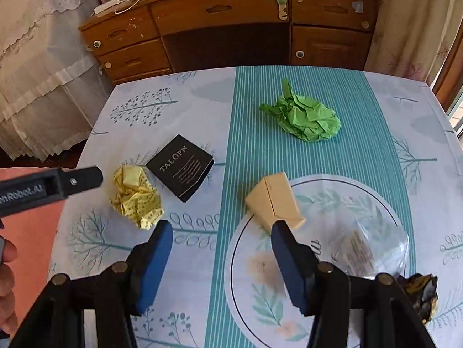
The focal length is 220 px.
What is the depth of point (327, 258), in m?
0.18
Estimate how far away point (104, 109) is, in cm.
36.2
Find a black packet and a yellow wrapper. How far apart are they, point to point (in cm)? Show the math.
Black packet: pixel (182, 165), depth ~ 25.4 cm
Yellow wrapper: pixel (131, 185), depth ~ 20.9 cm
Offset in the image plane ~ 5.1 cm
Depth offset = 25.4 - 20.9 = 4.5 cm
Straight-line distance = sqrt(offset in the image plane**2 + depth offset**2) = sqrt(5.1**2 + 4.5**2) = 6.8 cm
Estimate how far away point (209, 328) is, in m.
0.17
